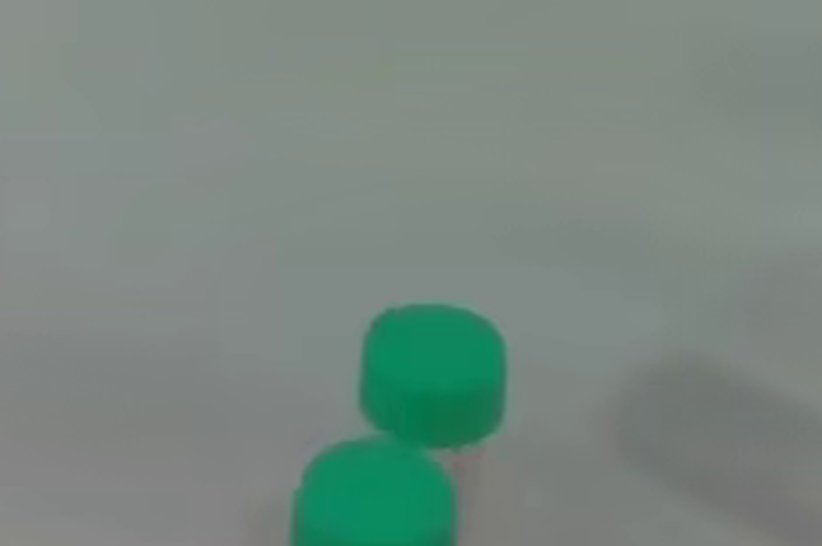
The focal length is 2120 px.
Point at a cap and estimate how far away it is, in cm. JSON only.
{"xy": [376, 502], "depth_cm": 26.4}
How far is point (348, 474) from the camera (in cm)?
26.8
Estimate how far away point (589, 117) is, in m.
0.607
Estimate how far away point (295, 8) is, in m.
0.648
